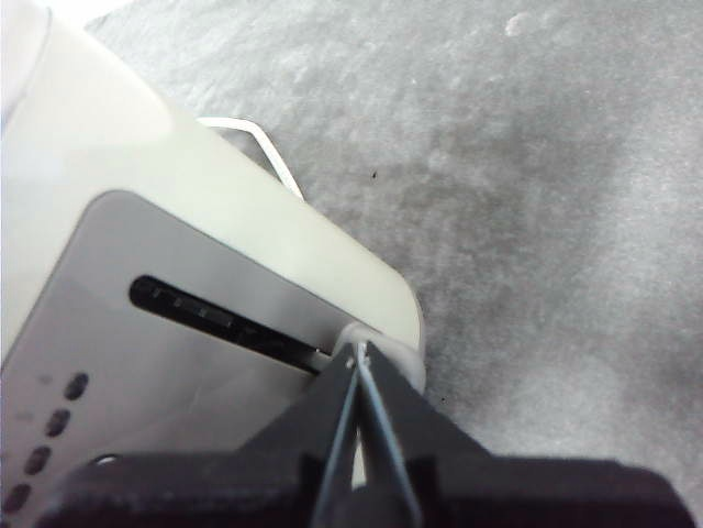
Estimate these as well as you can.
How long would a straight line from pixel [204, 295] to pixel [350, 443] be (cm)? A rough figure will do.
Looks like 5 centimeters.

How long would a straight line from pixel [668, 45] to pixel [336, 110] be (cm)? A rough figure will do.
Looks like 19 centimeters.

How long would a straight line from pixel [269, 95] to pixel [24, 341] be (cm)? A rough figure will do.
Looks like 33 centimeters.

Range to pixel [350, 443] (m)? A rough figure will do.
I'd estimate 0.11 meters.

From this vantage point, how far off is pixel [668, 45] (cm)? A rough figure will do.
About 21 centimeters.

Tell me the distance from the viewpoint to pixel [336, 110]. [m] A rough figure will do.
I'd estimate 0.33 meters.

